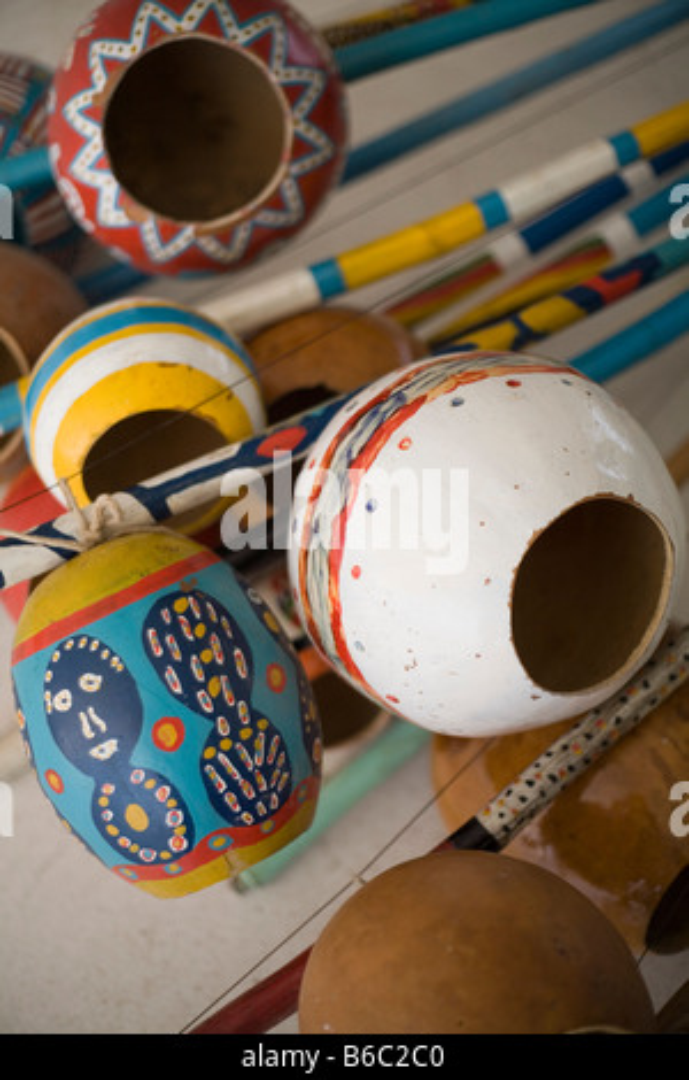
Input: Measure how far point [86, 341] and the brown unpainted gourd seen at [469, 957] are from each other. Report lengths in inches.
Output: 13.2
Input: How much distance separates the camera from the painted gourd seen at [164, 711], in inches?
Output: 28.7
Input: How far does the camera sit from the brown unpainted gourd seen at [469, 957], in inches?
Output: 26.8
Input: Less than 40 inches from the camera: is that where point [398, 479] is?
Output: Yep
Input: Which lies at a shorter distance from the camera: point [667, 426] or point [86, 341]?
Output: point [86, 341]
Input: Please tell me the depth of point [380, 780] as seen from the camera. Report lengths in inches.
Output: 37.2
